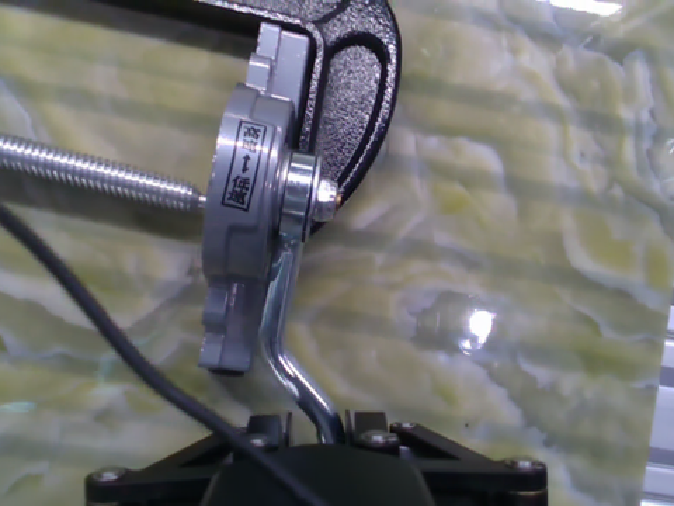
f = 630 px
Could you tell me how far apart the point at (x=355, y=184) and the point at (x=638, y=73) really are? about 16.1 centimeters
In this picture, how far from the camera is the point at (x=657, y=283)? about 32.1 centimeters
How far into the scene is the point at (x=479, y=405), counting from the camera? about 30.8 centimeters
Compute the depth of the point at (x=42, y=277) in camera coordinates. about 28.7 centimeters
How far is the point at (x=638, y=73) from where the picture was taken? about 32.5 centimeters
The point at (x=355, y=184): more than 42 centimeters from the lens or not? no
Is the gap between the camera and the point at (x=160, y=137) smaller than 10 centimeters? no
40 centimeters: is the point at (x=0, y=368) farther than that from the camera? no
